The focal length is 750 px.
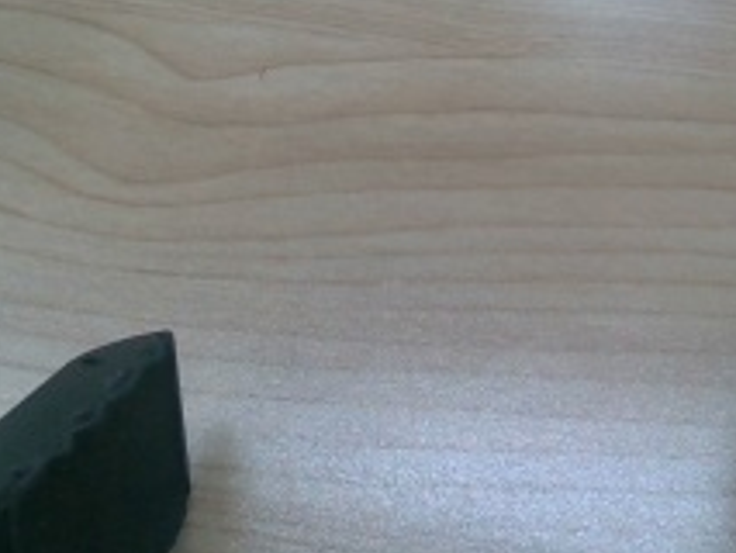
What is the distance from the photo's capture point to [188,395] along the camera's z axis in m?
0.111

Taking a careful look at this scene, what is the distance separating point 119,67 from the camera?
14.7 centimetres

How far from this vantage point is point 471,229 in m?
0.122

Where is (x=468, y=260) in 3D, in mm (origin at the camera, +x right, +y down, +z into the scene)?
(16, -2, 119)

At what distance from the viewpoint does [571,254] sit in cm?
11.8

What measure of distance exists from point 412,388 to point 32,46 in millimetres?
101

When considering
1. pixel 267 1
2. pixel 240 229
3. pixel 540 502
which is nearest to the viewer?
pixel 540 502

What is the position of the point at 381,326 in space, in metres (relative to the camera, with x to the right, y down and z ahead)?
(0.002, 0.008, 0.114)

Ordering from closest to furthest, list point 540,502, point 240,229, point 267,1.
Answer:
point 540,502 < point 240,229 < point 267,1

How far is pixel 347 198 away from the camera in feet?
0.417

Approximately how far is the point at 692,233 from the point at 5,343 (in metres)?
0.109

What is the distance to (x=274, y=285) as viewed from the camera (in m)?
0.119

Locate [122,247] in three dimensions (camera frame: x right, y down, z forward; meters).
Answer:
(-0.039, -0.004, 0.125)

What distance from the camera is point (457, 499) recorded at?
0.099 m

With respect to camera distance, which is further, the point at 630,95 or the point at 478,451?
the point at 630,95

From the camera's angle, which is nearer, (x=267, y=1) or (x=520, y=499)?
(x=520, y=499)

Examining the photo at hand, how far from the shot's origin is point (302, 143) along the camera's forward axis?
0.134 meters

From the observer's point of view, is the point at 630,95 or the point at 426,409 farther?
the point at 630,95

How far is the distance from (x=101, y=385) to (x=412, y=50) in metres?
0.093

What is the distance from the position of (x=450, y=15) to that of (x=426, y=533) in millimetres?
99

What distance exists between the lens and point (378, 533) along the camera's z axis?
0.321 feet

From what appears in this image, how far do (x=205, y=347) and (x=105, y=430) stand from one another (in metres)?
0.042

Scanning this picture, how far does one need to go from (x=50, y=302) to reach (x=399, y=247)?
5.5 centimetres
